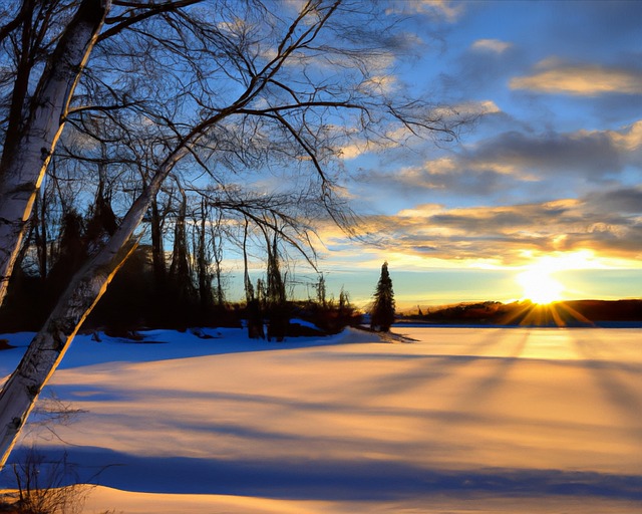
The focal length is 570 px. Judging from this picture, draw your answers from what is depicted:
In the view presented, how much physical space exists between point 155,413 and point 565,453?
6268 millimetres

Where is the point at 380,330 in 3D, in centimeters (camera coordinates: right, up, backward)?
(315, -389, -2981)

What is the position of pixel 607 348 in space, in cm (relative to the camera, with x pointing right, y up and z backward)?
(1220, -391, -2408)

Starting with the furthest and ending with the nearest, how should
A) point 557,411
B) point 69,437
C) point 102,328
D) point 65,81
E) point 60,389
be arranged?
point 102,328
point 60,389
point 557,411
point 69,437
point 65,81

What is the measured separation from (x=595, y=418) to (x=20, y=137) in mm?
9160

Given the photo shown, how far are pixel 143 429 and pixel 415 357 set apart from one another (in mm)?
12242

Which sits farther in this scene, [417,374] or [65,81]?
[417,374]

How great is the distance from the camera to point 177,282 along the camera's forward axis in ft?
82.0

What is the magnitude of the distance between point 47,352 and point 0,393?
47cm

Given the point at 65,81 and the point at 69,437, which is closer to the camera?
the point at 65,81

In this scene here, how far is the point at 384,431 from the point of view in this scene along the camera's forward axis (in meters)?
8.22

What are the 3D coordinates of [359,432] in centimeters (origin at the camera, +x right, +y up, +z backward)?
(56, -252, -813)

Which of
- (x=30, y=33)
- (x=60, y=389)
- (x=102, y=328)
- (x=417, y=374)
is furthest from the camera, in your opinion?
(x=102, y=328)

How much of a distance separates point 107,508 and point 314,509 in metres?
1.78

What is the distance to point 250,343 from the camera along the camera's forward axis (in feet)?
76.7

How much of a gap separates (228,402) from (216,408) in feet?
1.87

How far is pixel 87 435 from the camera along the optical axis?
7.97m

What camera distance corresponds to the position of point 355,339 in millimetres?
27062

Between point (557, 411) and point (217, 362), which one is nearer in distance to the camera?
point (557, 411)

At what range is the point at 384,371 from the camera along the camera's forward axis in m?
15.2

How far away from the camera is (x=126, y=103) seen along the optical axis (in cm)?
531

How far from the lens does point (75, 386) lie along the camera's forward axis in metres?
12.5

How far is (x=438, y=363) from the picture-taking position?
17281 millimetres
